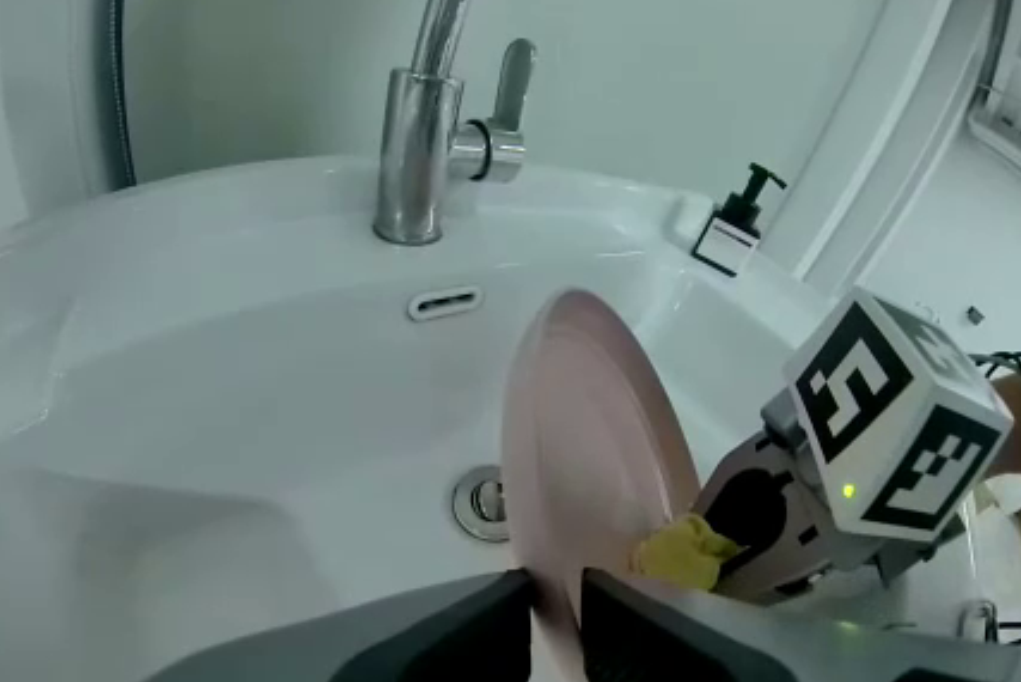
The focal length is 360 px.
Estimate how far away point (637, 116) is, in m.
0.509
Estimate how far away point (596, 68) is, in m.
0.409
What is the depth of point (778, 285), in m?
0.459
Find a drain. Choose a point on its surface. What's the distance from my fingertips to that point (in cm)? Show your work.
Where the fingertips would meet: at (575, 557), depth ~ 11.0 cm
Drain: at (477, 503), depth ~ 26.6 cm
Ahead = object depth - fingertip depth = 26.6 - 11.0 = 15.6 cm
Right of the fingertips ~ -6.4 cm
Down from the fingertips ~ 3.3 cm
Distance = sqrt(ahead**2 + right**2 + down**2) = sqrt(15.6**2 + (-6.4)**2 + 3.3**2) = 17.2 cm
